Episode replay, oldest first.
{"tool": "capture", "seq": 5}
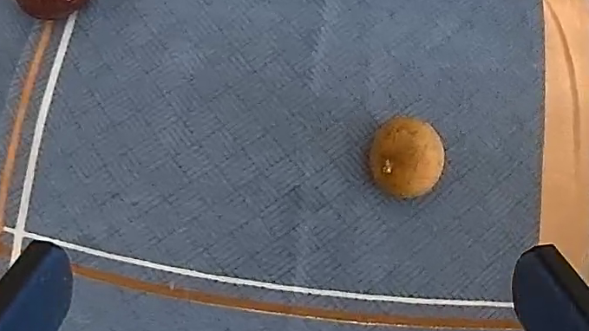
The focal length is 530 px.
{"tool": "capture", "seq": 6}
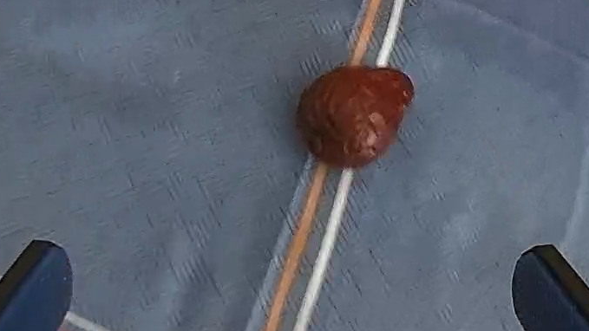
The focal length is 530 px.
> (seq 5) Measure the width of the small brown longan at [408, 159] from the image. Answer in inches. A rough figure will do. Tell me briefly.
Maybe 1 inch.
